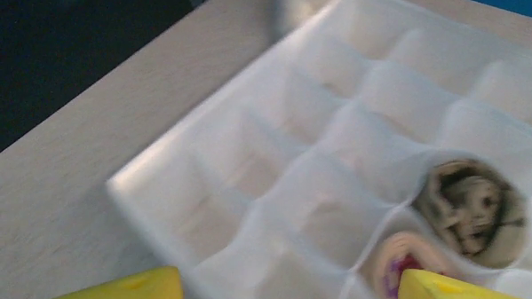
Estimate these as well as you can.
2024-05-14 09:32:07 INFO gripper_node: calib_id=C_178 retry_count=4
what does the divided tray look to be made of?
thin white plastic or fabric
What depth does the camera see the spot at x=471, y=210 at (m)?
0.236 m
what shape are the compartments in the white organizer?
roughly square or rectangular
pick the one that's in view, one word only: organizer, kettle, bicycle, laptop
Organizer
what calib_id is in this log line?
The calib_id is C_178.
